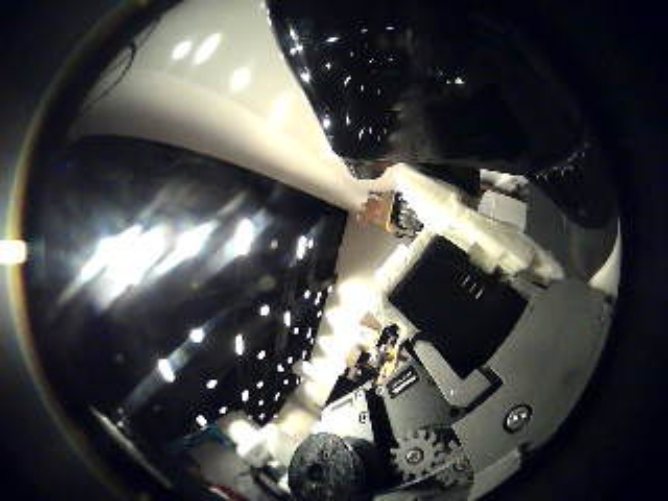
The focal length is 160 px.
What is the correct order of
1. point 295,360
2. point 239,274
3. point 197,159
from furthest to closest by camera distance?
1. point 295,360
2. point 239,274
3. point 197,159

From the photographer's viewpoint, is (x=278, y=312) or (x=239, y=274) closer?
(x=239, y=274)

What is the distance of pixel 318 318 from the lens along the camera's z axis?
6224mm

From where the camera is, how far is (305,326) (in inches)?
224.38

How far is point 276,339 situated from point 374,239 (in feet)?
15.599

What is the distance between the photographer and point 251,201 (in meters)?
2.968

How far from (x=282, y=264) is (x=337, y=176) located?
9.393 ft

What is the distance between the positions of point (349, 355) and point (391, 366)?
411.6 centimetres

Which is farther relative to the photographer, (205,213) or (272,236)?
(272,236)

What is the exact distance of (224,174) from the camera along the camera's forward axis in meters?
2.357

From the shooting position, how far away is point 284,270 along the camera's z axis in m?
4.237

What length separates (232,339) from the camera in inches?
124.95

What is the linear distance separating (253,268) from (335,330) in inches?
164.53

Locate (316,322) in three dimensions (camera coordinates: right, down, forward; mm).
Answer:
(-653, 3113, 6170)

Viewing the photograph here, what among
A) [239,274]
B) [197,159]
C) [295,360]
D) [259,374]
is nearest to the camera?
[197,159]

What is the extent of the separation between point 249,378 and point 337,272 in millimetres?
4975

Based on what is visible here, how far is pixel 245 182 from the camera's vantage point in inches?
107.97

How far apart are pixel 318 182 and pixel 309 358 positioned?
23.211 feet

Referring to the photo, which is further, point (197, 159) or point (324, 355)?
point (324, 355)

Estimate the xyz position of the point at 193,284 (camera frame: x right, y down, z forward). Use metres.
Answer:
(-2.561, 0.700, 2.284)

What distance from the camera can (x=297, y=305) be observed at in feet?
16.467

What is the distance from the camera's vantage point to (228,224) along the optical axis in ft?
8.814

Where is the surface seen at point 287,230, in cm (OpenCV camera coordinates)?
(-115.0, -41.8, 396.6)
